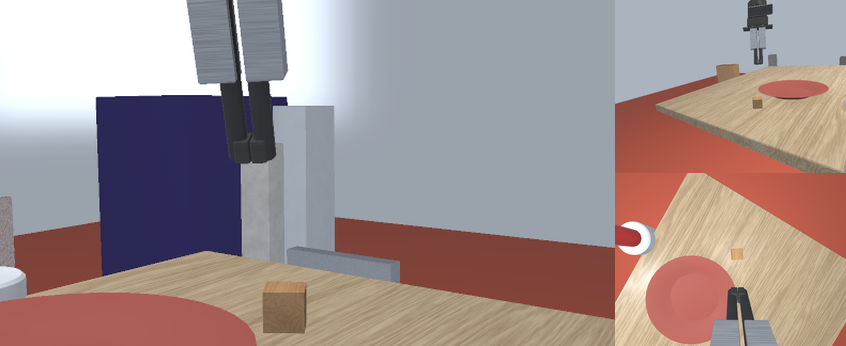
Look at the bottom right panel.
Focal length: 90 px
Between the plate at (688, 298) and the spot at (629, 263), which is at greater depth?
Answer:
spot at (629, 263)
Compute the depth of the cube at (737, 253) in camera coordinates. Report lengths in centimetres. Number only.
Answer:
24.1
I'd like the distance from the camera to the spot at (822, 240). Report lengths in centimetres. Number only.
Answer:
111.2
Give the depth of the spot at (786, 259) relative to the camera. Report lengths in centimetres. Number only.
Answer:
27.7
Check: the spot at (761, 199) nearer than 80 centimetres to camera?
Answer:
no
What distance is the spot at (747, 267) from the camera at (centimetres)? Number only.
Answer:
27.4
